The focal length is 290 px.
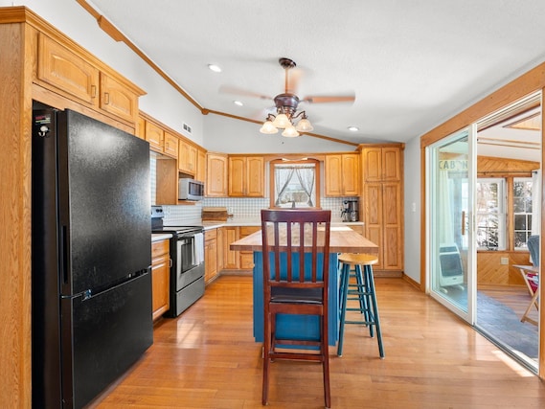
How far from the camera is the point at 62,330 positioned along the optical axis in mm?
1585

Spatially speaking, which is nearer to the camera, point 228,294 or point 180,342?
point 180,342

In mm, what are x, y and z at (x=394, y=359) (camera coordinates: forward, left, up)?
(2157, -939, -1194)

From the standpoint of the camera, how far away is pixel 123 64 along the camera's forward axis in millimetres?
2885

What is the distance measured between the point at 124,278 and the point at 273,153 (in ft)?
11.9

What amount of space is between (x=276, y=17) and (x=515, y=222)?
508cm

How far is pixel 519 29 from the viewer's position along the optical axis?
1633 mm

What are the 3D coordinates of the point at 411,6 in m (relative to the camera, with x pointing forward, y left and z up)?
(1.64, -0.82, 1.17)

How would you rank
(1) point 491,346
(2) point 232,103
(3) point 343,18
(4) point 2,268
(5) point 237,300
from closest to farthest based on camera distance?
(4) point 2,268, (3) point 343,18, (1) point 491,346, (5) point 237,300, (2) point 232,103

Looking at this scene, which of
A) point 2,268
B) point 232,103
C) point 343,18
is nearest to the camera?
point 2,268

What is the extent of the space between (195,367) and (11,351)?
3.58 feet

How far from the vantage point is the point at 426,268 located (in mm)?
3752

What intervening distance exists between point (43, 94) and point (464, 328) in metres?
3.75

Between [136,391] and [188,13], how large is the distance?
8.87 ft

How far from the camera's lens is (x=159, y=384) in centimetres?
196

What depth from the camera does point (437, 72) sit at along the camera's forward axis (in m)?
2.30

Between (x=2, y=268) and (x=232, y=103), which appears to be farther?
(x=232, y=103)

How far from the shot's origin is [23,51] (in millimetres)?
1504

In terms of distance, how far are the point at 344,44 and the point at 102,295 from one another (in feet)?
7.97

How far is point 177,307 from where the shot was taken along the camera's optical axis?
3.10 meters

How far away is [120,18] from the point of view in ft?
8.36

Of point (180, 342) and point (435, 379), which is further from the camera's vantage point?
point (180, 342)

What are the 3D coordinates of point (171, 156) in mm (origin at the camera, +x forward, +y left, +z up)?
(3703, 1272, 609)
